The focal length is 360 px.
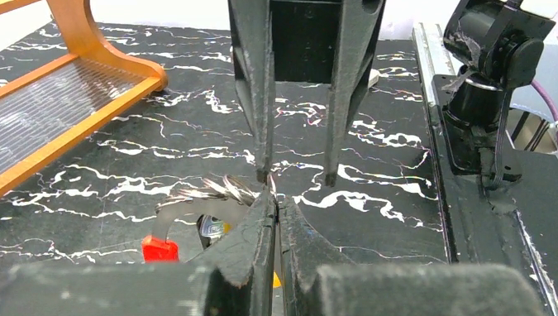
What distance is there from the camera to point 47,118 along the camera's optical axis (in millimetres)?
450

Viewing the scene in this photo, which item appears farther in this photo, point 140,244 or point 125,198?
point 125,198

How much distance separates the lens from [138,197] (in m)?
0.36

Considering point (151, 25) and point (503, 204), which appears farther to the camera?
point (151, 25)

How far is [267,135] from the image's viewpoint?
154 mm

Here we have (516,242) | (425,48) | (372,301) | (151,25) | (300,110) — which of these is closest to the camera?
(372,301)

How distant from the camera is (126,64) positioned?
511 millimetres

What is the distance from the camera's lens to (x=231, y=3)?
6.01 inches

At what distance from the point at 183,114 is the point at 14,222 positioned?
21.6 cm

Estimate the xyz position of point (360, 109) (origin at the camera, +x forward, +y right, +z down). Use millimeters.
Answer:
(466, 107, -63)

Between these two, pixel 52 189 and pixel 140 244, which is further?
pixel 52 189

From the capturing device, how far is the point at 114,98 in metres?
0.48

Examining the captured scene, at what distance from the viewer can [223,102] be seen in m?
0.49

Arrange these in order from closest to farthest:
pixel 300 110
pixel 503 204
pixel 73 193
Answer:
pixel 503 204 < pixel 73 193 < pixel 300 110

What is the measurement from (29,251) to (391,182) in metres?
0.35

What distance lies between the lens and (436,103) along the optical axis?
469 mm

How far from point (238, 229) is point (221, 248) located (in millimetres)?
15

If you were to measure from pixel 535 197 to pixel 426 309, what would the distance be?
399 mm

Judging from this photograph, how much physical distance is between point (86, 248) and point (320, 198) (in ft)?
0.72

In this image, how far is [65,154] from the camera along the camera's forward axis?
1.356 ft

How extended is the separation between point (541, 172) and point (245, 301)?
17.06 inches

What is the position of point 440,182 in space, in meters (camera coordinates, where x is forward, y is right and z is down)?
(0.375, 0.171, 0.026)

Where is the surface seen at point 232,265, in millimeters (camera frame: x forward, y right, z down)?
(75, -10, 23)
